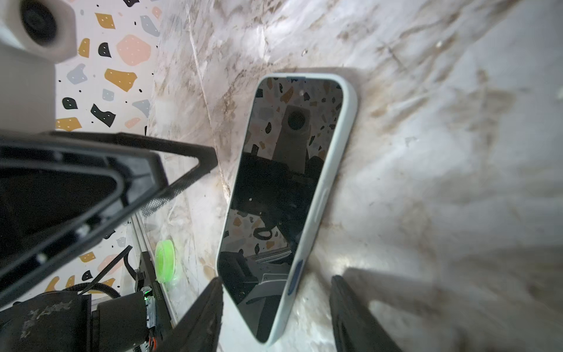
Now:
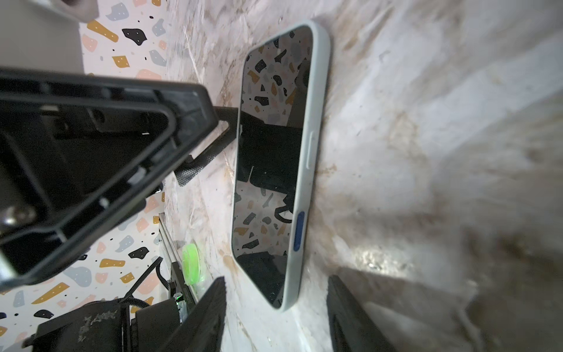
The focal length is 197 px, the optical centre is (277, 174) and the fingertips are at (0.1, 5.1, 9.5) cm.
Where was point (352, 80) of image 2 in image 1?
[374, 150]
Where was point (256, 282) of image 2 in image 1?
[241, 310]
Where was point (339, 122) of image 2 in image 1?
[353, 185]
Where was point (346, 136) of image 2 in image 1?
[358, 201]
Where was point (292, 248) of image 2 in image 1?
[286, 293]
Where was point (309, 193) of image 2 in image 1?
[310, 243]
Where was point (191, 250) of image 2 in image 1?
[166, 246]
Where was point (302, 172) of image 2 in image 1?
[309, 225]
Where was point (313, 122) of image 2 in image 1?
[328, 180]
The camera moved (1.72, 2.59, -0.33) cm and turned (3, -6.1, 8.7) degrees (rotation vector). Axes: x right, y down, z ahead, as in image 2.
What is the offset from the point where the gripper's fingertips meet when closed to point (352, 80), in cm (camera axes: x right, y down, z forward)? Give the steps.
In image 1: (374, 150)
Lens distortion: small
Without the rotation = (374, 150) rotated by (-3, 6.1, -8.7) degrees = (396, 142)
Shift in y = 142 - 80 = 62 px
Pixels from centre = 142 - 174 = -32 px
Depth = (focal length × move down - pixels from centre × move ahead) / shift = (197 × 2.59 - (-32) × (-0.33)) / 62 = (510.23 - 10.56) / 62 = 499.67 / 62 = 8.1 cm
Right of the camera ≈ 3.1 cm
Down from the camera ≈ -3.6 cm
Offset = (right, down, depth) - fingertips = (3.1, -3.6, 8.1) - (0.1, 5.1, 9.5) = (3.0, -8.7, -1.4) cm
Between the fingers? no
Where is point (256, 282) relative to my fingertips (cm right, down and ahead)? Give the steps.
In image 1: (241, 310)
Lens distortion: small
Without the rotation = (241, 310) rotated by (-3, 6.1, -8.7) degrees = (284, 327)
Shift in y = 327 - 282 = 45 px
Pixels from centre = 327 - 174 = 153 px
Depth = (focal length × move down - pixels from centre × move ahead) / shift = (197 × 2.59 - 153 × (-0.33)) / 45 = (510.23 - (-50.49)) / 45 = 560.72 / 45 = 12.5 cm
Right of the camera ≈ -1.3 cm
Down from the camera ≈ 6.4 cm
Offset = (right, down, depth) - fingertips = (-1.3, 6.4, 12.5) - (0.1, 5.1, 9.5) = (-1.4, 1.3, 3.0) cm
Between the fingers? no
